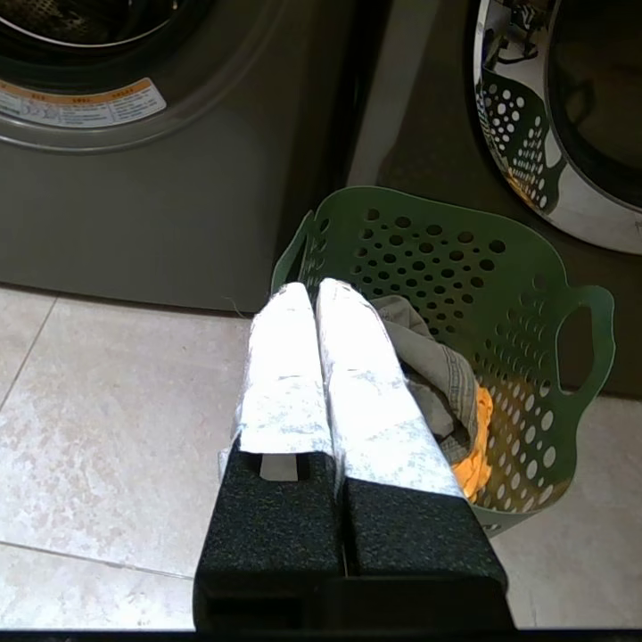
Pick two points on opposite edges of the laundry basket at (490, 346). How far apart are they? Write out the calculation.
Real size ≈ 36.3 cm
Endpoints: (350, 188), (575, 443)
Size in pixels = √((575 - 350)² + (443 - 188)²) = 340 px
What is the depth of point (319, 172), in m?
0.733
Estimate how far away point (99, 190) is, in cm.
75.7
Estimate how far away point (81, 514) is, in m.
0.717
